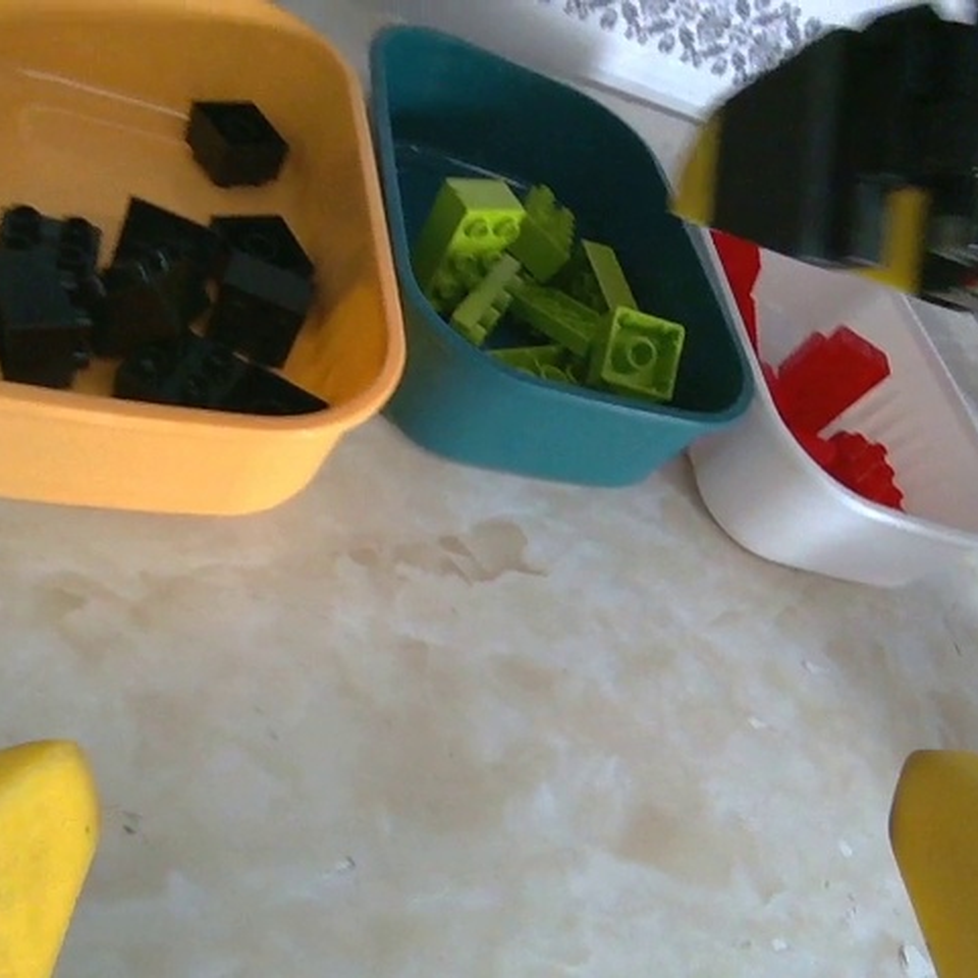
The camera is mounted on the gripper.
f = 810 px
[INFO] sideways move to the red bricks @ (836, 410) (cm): right: 18.3
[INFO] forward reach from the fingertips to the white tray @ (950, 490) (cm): 31.1
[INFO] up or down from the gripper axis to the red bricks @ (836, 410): down
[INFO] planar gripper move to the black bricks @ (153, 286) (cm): left: 10.9 and up: 2.0
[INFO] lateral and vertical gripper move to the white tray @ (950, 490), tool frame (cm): right: 24.1 and down: 10.9
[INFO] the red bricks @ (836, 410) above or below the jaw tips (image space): above
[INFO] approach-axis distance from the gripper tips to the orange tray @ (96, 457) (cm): 12.5
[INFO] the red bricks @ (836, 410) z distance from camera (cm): 42.8
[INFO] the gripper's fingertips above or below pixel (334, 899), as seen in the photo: above
